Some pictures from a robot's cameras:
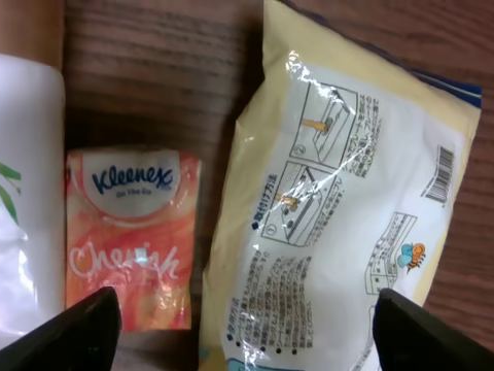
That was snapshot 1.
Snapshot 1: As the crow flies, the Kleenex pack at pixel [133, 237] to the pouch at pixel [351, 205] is 8.6 centimetres.
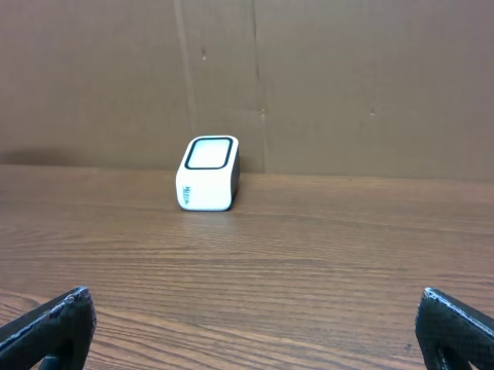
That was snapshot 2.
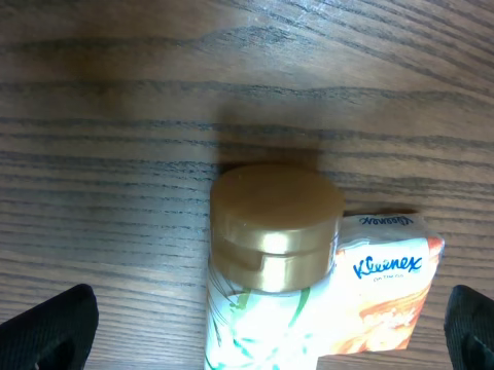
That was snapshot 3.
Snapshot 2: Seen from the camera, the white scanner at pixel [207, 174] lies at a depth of 51.5 centimetres.
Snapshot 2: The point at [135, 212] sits 55.7 centimetres from the camera.
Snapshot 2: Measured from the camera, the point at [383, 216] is 47.6 centimetres away.
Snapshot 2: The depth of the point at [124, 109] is 69.5 centimetres.
